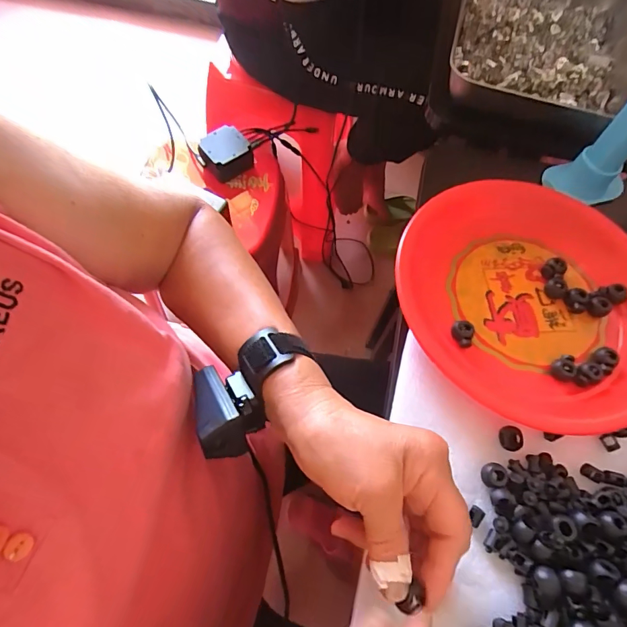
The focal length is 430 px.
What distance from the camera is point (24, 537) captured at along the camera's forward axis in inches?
8.01

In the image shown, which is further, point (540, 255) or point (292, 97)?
point (292, 97)

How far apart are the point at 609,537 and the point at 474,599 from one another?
0.10 metres

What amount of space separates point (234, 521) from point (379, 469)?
7.45 inches

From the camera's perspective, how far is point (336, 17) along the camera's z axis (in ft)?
2.30

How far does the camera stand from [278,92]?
31.36 inches

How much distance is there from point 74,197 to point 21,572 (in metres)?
0.20

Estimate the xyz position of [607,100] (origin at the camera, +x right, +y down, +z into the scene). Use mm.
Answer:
(332, -240, 483)

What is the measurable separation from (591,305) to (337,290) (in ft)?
2.83

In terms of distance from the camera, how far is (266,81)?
0.79m

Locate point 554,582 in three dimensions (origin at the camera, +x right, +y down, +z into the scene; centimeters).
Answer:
(14.9, 16.7, 26.5)

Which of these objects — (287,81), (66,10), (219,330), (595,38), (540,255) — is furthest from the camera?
(66,10)

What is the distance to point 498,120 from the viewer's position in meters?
0.45

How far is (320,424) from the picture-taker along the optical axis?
0.831ft

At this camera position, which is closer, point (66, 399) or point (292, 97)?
point (66, 399)

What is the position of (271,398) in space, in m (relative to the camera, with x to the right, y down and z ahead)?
(-0.027, 0.056, 0.279)

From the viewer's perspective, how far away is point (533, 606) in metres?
0.27

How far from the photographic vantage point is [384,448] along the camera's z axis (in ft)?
0.78

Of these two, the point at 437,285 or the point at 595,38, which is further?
the point at 595,38

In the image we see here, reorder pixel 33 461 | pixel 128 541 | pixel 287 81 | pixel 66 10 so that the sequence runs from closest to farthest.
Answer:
pixel 33 461
pixel 128 541
pixel 287 81
pixel 66 10

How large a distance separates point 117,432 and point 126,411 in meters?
0.01

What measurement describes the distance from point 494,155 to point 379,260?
2.462 feet

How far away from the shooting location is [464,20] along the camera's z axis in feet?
1.72
